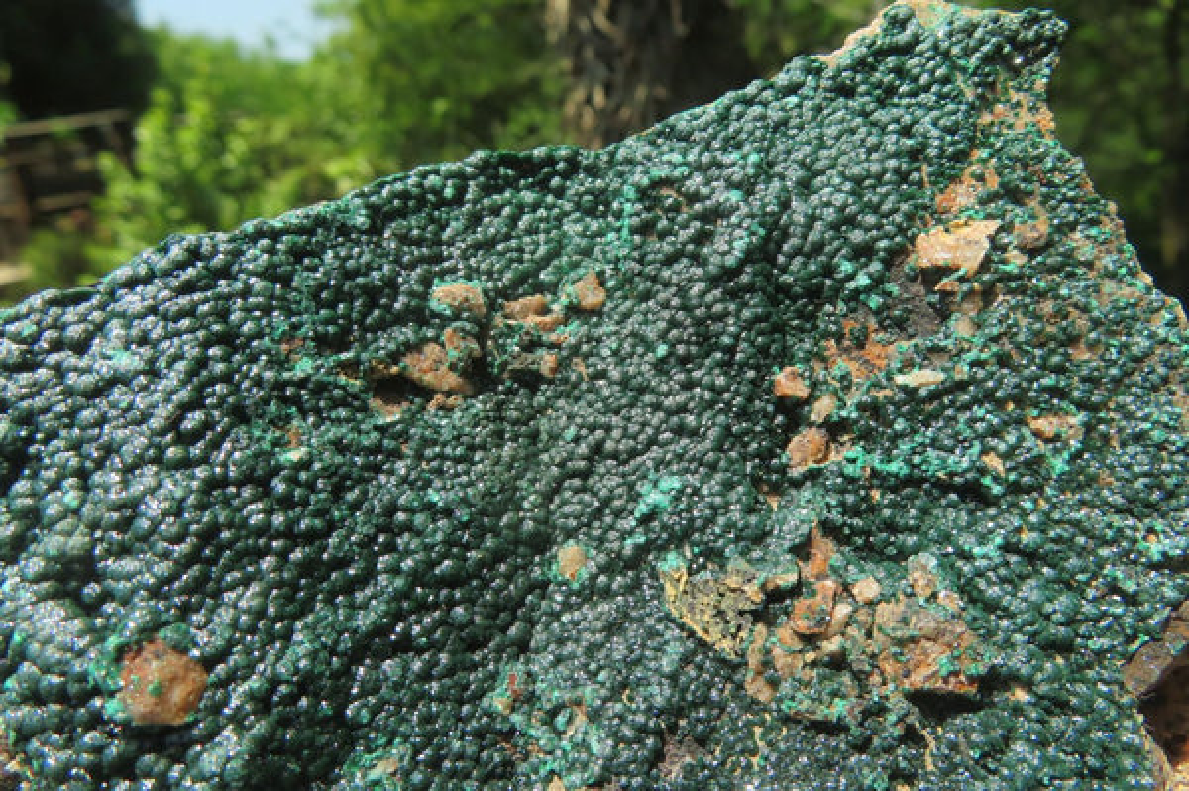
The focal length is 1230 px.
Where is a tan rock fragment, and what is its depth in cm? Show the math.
Position in the image: (161, 684)
Opposite edges: (123, 663), (197, 706)
Apparent span = √((197 − 123)² + (706 − 663)²) = 86 px
Actual span ≈ 1.0 cm
Depth = focal length × actual span / apparent span = 1230 × 1.0 / 86 = 14.3 cm
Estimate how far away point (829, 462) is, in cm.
16.5
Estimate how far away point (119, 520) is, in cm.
14.9
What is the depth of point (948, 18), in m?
0.175
